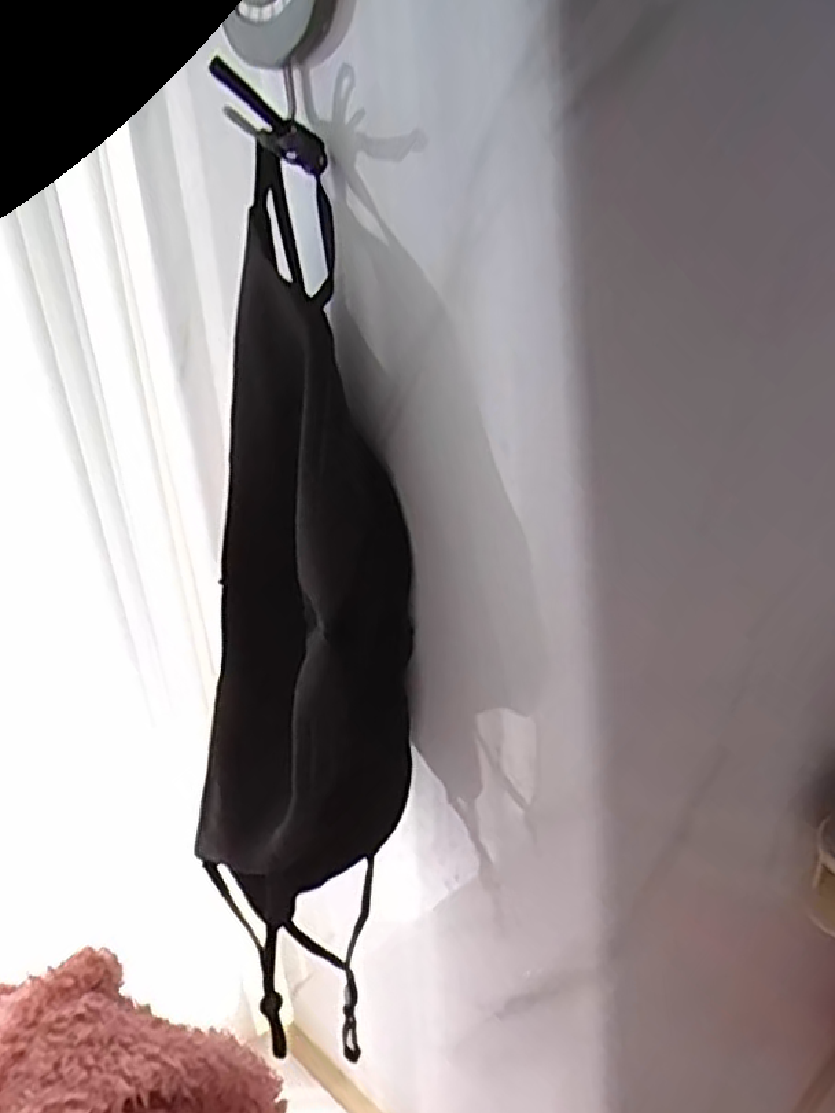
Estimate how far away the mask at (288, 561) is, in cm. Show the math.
Edges: (295, 119), (282, 1059)
True size ≈ 33.6 cm
Apparent size = √((295 − 282)² + (1059 − 119)²) = 940 px
Focal length ≈ 850 px
Depth = focal length × true size / apparent size = 850 × 33.6 / 940 = 30.4 cm
